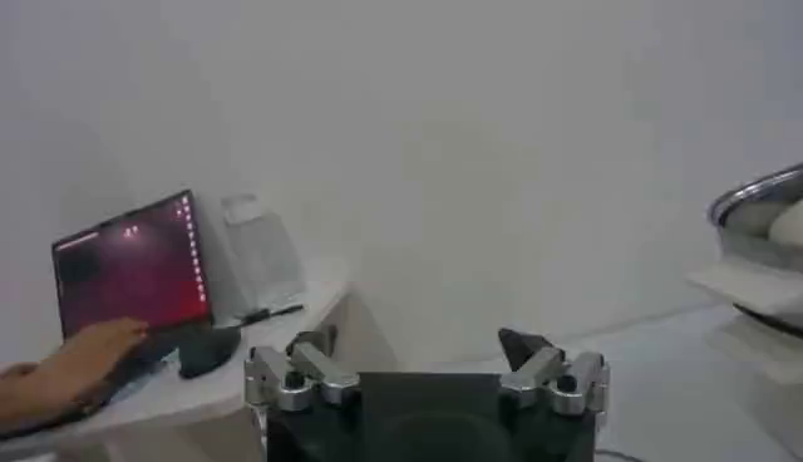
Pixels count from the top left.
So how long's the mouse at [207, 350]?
0.081 metres
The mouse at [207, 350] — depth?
0.521 metres
